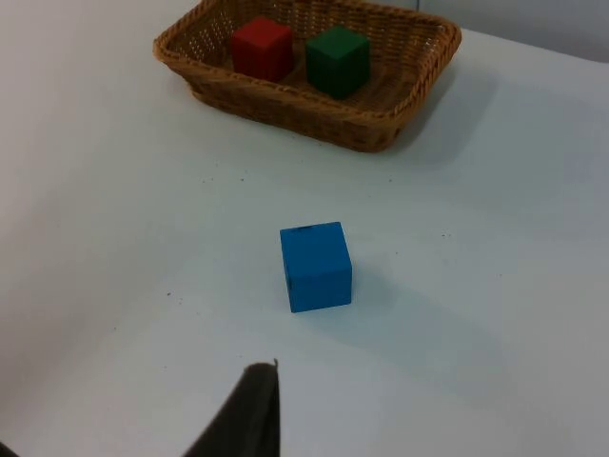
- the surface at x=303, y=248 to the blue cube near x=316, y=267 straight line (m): 0.022
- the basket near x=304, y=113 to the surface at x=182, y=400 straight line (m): 0.300
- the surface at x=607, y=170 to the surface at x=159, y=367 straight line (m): 0.445
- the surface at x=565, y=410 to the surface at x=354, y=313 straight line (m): 0.163
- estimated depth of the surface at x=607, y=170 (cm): 55.6
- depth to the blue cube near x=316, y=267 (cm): 43.5
